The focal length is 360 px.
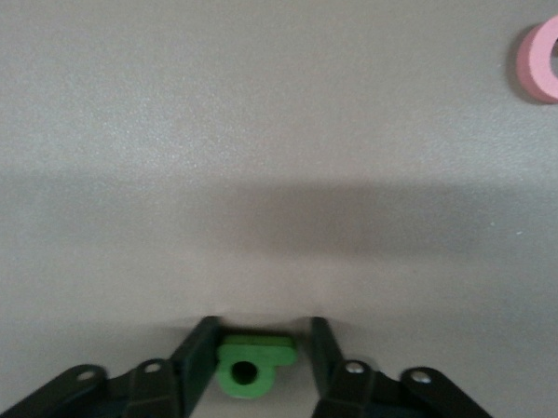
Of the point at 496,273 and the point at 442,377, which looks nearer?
the point at 442,377

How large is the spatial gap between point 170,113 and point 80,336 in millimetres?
104

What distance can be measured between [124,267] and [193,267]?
2.9 cm

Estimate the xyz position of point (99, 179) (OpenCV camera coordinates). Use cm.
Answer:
(-7.4, -1.2, 15.0)

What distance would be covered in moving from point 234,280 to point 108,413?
0.064m

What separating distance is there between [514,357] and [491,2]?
14.8 cm

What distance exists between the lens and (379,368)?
0.508ft

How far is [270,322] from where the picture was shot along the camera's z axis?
0.505 ft

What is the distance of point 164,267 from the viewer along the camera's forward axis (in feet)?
0.502

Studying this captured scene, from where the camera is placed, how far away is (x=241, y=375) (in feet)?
0.494

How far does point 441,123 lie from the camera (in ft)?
0.475

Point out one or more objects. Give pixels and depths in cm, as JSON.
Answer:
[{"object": "green foam letter", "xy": [253, 366], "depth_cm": 15.2}]

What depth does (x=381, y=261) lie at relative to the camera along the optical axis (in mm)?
150

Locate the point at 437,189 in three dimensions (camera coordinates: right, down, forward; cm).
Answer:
(6.5, -0.8, 14.7)

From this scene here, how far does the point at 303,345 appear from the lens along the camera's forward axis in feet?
0.508

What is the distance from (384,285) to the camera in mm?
151

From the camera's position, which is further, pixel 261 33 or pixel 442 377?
pixel 261 33
